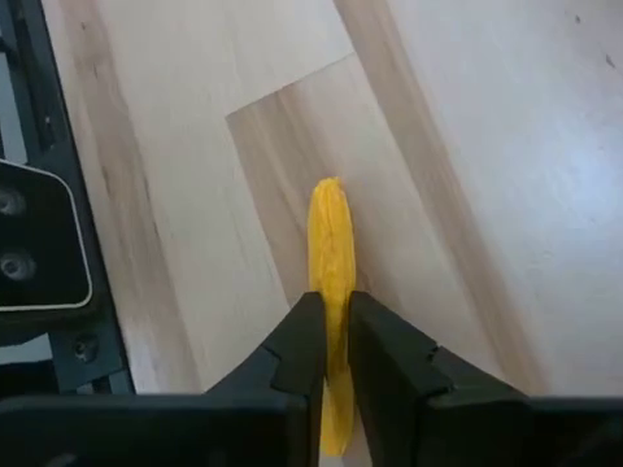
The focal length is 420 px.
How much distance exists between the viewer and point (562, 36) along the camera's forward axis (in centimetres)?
11.0

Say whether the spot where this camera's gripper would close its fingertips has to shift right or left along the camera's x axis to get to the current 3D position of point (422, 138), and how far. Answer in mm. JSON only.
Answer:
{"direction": "right", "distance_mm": 23}

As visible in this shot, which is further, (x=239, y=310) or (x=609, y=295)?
(x=239, y=310)

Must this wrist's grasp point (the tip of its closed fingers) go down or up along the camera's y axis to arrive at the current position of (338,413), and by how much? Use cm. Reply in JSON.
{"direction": "down", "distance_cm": 2.5}

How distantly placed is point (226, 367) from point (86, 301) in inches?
1.72

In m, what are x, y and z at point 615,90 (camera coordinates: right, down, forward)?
(0.074, -0.035, 0.105)

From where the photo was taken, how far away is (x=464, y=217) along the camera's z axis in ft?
0.360

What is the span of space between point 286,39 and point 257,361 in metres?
0.100

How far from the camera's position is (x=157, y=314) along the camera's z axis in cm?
12.7

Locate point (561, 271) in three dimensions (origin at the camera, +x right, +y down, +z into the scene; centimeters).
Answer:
(6.0, 0.9, 10.3)

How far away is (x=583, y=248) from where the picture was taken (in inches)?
4.04

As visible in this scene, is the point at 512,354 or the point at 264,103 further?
the point at 264,103

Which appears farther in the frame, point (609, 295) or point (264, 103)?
point (264, 103)

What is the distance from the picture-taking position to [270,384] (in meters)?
0.060

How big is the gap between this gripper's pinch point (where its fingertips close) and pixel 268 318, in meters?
0.022

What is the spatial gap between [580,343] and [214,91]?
0.398ft

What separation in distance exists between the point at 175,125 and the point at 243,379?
0.320ft

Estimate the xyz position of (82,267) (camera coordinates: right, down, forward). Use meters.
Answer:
(-0.067, 0.010, 0.120)

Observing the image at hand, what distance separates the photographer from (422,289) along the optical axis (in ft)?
0.361

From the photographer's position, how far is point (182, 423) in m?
0.035

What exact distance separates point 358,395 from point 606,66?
100 mm

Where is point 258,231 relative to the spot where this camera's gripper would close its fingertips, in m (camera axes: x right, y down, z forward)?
(-0.022, -0.020, 0.013)

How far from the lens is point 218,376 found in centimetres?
12.0

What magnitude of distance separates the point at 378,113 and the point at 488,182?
35 millimetres

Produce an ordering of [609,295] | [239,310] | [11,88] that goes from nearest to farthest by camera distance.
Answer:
[609,295]
[239,310]
[11,88]

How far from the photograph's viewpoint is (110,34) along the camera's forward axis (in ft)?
0.477

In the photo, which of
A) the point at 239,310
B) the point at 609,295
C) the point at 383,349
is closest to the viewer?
the point at 383,349
